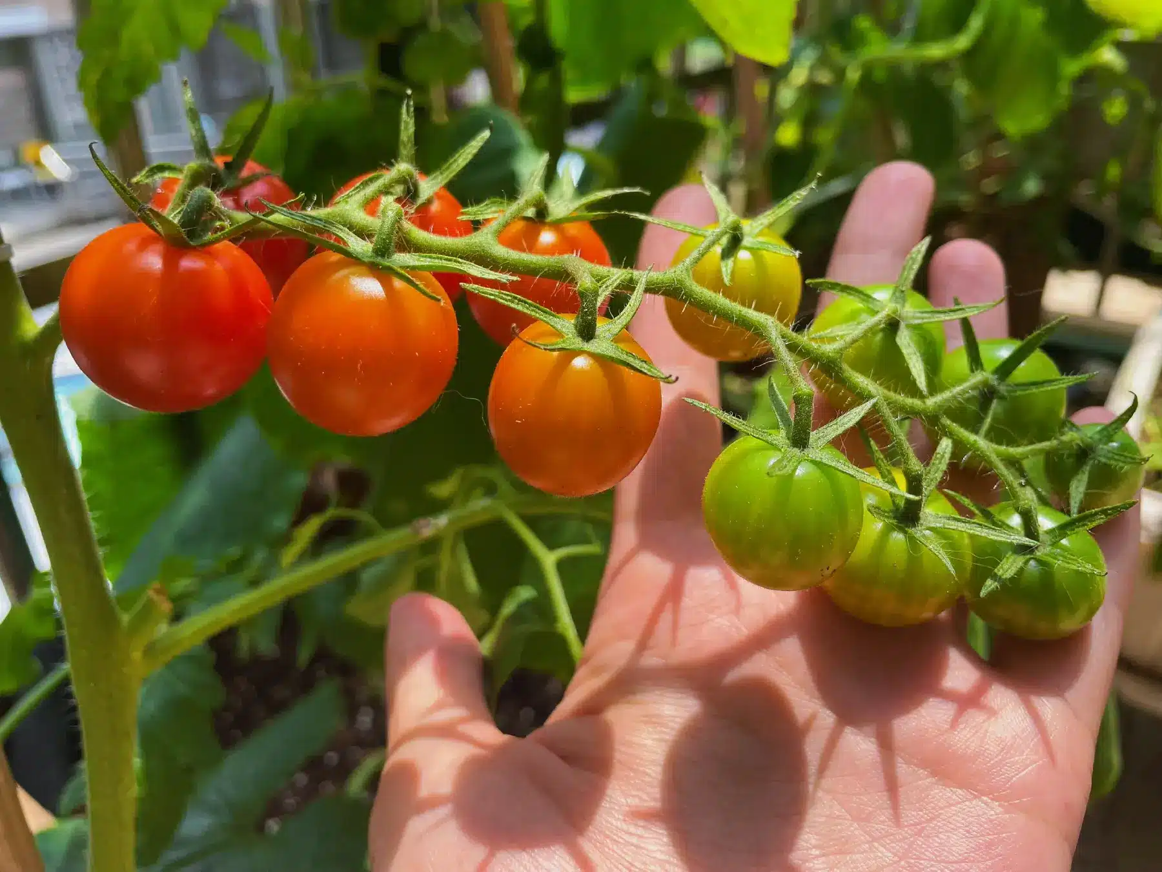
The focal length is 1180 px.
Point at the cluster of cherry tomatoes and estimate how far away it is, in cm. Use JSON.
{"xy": [589, 400], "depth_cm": 16.3}
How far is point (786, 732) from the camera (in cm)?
21.4
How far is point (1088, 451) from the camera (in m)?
0.205
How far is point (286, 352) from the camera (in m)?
0.167
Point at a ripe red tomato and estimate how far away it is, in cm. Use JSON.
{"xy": [165, 319], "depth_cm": 16.6}
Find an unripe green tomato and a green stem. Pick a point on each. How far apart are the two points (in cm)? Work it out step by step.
Unripe green tomato: at (780, 517), depth ≈ 16.4 cm
Green stem: at (343, 564), depth ≈ 22.3 cm
Gap across the image ≈ 7.4 cm
Depth gap = 22.3 - 16.4 = 5.9 cm
Straight-line distance = √(gap across the image² + depth gap²) = √(7.4² + 5.9²) = 9.5 cm
